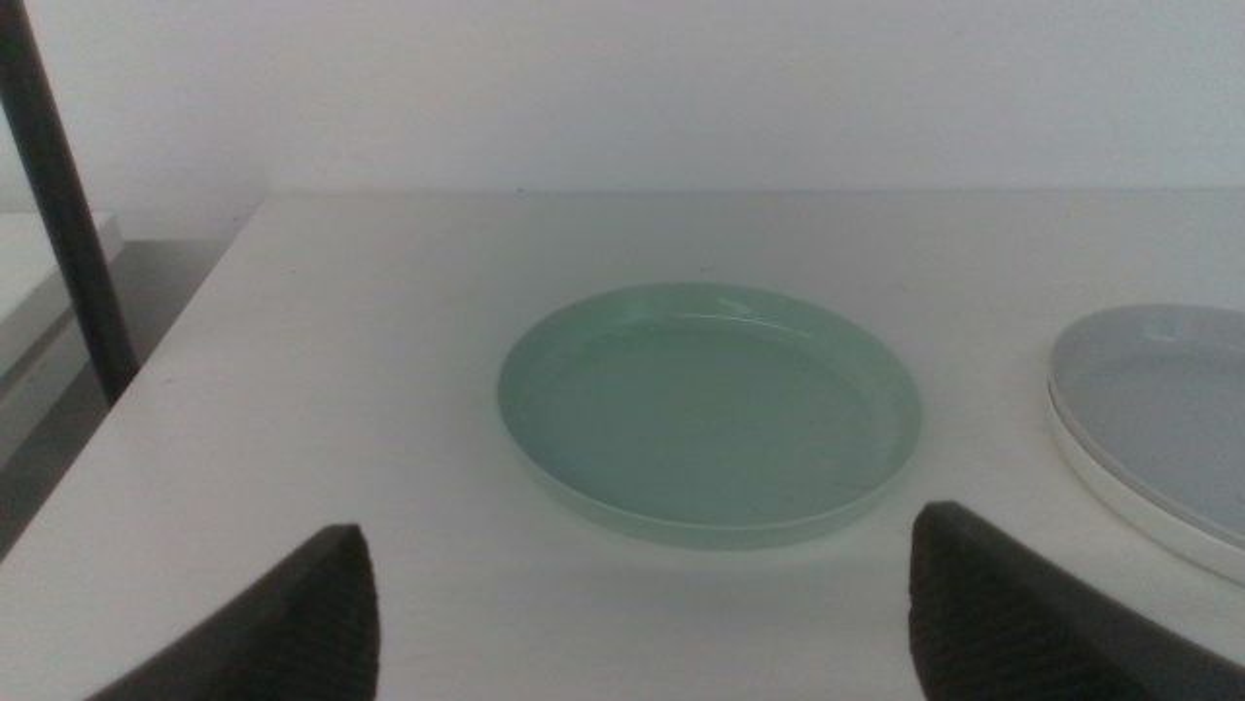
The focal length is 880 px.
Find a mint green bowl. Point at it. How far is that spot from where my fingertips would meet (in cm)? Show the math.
Where the fingertips would meet: at (650, 579), depth ≈ 11.9 cm
Mint green bowl: at (711, 405), depth ≈ 41.1 cm
Forward = object depth − fingertip depth = 41.1 − 11.9 = 29.2 cm
Right of the fingertips ≈ 3.8 cm
Down from the fingertips ≈ -0.5 cm
Straight-line distance = √(forward² + right² + down²) = √(29.2² + 3.8² + (-0.5)²) = 29.5 cm
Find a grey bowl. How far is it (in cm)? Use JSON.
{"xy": [1168, 398], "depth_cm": 42.1}
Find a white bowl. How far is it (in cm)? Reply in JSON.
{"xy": [1127, 511], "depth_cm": 34.6}
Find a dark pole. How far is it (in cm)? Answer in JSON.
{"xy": [63, 195], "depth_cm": 37.2}
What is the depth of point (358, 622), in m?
0.11
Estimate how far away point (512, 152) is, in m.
0.62
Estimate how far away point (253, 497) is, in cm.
35.4
